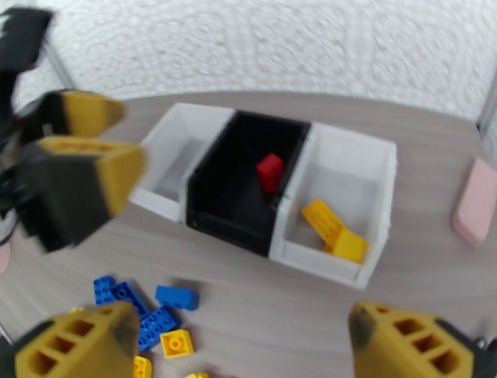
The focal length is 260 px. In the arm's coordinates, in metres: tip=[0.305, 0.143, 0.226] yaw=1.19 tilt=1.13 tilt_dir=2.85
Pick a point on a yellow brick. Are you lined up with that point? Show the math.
Yellow brick: at (351, 247)
Going straight down, the gripper lands at: (285, 344)
Error right in the picture: about 0.084 m
Error up in the picture: about 0.097 m
Picture right, in the arm's axes = (cos(yaw), sin(yaw)) = (cos(1.19), sin(1.19)) = (0.372, 0.928)
Picture up, in the arm's axes = (-sin(yaw), cos(yaw)) = (-0.928, 0.372)
Move = error right * picture right + error up * picture up = 0.084 * (0.372, 0.928) + 0.097 * (-0.928, 0.372) = (-0.059, 0.114) m
New position = tip + move = (0.305, 0.143) + (-0.059, 0.114) = (0.246, 0.257) m
Distance to move = sqrt((-0.059)^2 + 0.114^2) = 0.128 m
Lined up (within 0.02 m)? 0.128 >= 0.02, so no
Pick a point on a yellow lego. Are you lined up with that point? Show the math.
Yellow lego: at (176, 344)
Going straight down, the gripper lands at: (285, 344)
Error right in the picture: about -0.130 m
Error up in the picture: about -0.004 m
Picture right, in the arm's axes = (cos(yaw), sin(yaw)) = (cos(1.19), sin(1.19)) = (0.372, 0.928)
Picture up, in the arm's axes = (-sin(yaw), cos(yaw)) = (-0.928, 0.372)
Move = error right * picture right + error up * picture up = -0.130 * (0.372, 0.928) + (-0.004) * (-0.928, 0.372) = (-0.045, -0.122) m
New position = tip + move = (0.305, 0.143) + (-0.045, -0.122) = (0.260, 0.021) m
Distance to move = sqrt((-0.045)^2 + (-0.122)^2) = 0.130 m
Lined up (within 0.02 m)? 0.130 >= 0.02, so no
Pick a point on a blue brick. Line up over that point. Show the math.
Blue brick: at (178, 298)
Going straight down, the gripper lands at: (285, 344)
Error right in the picture: about -0.121 m
Error up in the picture: about 0.054 m
Picture right, in the arm's axes = (cos(yaw), sin(yaw)) = (cos(1.19), sin(1.19)) = (0.372, 0.928)
Picture up, in the arm's axes = (-sin(yaw), cos(yaw)) = (-0.928, 0.372)
Move = error right * picture right + error up * picture up = -0.121 * (0.372, 0.928) + 0.054 * (-0.928, 0.372) = (-0.095, -0.092) m
New position = tip + move = (0.305, 0.143) + (-0.095, -0.092) = (0.210, 0.051) m
Distance to move = sqrt((-0.095)^2 + (-0.092)^2) = 0.132 m
Lined up to begin with (within 0.02 m)? 0.132 >= 0.02, so no
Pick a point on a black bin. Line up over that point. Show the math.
Black bin: at (228, 206)
Going straight down, the gripper lands at: (285, 344)
Error right in the picture: about -0.068 m
Error up in the picture: about 0.194 m
Picture right, in the arm's axes = (cos(yaw), sin(yaw)) = (cos(1.19), sin(1.19)) = (0.372, 0.928)
Picture up, in the arm's axes = (-sin(yaw), cos(yaw)) = (-0.928, 0.372)
Move = error right * picture right + error up * picture up = -0.068 * (0.372, 0.928) + 0.194 * (-0.928, 0.372) = (-0.205, 0.009) m
New position = tip + move = (0.305, 0.143) + (-0.205, 0.009) = (0.100, 0.152) m
Distance to move = sqrt((-0.205)^2 + 0.009^2) = 0.205 m
Lined up to begin with (within 0.02 m)? 0.205 >= 0.02, so no
